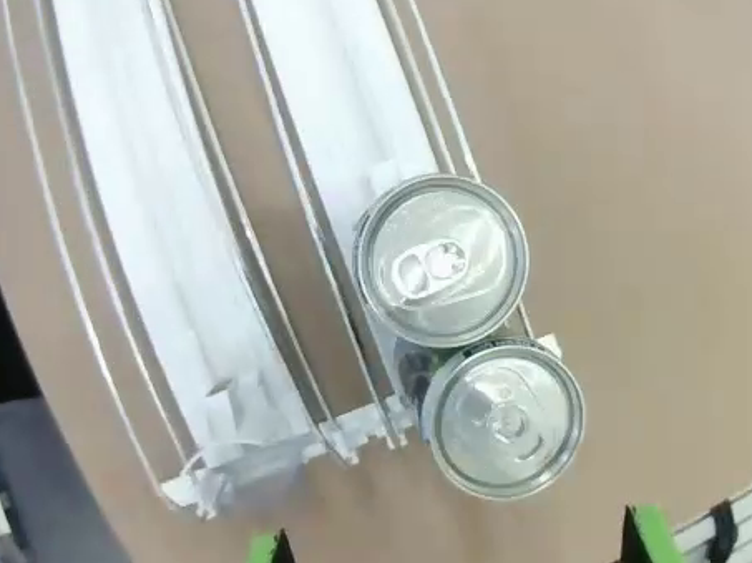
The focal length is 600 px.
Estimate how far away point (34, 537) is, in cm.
120.8
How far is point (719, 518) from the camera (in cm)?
55.2
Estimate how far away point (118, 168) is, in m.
0.288
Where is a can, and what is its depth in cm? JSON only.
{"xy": [440, 244], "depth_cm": 18.4}
